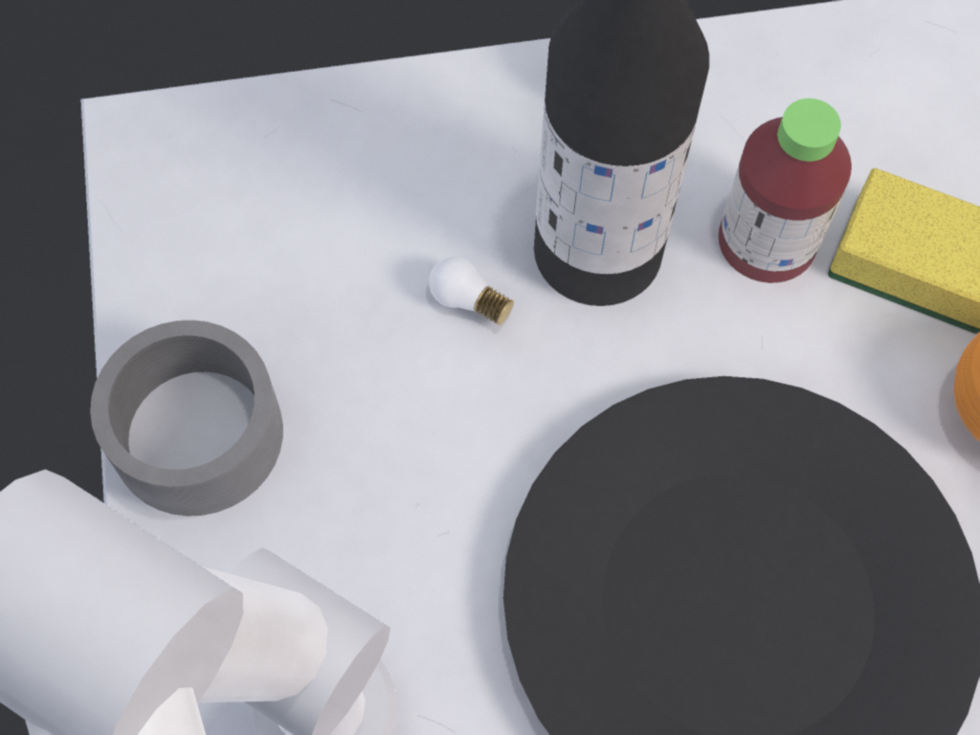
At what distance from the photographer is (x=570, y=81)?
0.656 meters

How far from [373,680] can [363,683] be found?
110mm

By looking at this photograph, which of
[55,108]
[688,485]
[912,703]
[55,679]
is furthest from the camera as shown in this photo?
[55,108]

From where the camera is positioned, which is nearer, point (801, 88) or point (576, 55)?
point (576, 55)

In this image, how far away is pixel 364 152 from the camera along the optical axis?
86.6 centimetres

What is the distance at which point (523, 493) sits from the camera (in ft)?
2.554

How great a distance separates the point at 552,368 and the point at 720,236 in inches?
5.08

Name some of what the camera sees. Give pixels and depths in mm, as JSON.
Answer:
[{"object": "bottle", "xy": [785, 192], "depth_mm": 752}, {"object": "plate", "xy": [740, 573], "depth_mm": 757}]

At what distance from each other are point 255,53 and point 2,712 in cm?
91.3

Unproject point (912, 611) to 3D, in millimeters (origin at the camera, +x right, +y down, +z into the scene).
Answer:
(219, 126, 743)

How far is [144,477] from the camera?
2.394 feet

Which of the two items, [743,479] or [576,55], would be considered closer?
[576,55]

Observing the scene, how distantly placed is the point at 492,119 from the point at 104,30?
4.077 feet

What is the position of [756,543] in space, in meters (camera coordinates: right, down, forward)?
(0.142, 0.094, 0.764)

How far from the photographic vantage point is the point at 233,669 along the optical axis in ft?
1.453

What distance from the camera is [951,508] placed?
757 millimetres

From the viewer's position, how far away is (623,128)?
25.96 inches

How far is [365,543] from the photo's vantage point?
0.766 m
